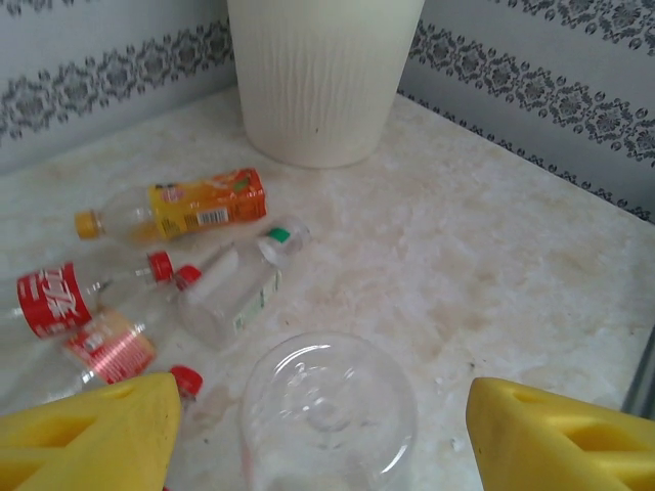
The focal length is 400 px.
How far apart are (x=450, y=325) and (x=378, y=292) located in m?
0.085

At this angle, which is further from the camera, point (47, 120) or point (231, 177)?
point (47, 120)

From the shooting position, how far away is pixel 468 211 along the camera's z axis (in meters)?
0.552

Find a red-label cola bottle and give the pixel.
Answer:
(51,302)

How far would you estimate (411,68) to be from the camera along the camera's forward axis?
777 millimetres

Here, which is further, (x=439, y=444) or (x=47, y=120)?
(x=47, y=120)

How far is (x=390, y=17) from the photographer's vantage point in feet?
1.393

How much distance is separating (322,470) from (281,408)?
0.201 ft

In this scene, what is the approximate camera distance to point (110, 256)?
1.472ft

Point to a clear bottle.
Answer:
(328, 394)

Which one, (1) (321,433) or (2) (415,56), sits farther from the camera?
(2) (415,56)

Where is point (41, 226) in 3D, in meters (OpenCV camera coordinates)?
(-0.328, -0.026, 0.468)

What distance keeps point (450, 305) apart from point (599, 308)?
0.179 m

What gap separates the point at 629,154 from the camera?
0.607m

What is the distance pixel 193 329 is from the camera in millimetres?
386

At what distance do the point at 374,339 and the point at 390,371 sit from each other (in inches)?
1.47

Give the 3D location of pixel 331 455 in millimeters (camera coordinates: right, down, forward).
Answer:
(9, 174, 336)

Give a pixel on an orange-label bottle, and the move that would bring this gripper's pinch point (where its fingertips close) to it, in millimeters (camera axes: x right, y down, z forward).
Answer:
(194,205), offset (-139, -82, 348)

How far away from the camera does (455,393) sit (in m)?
0.381

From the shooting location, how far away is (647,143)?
585 mm
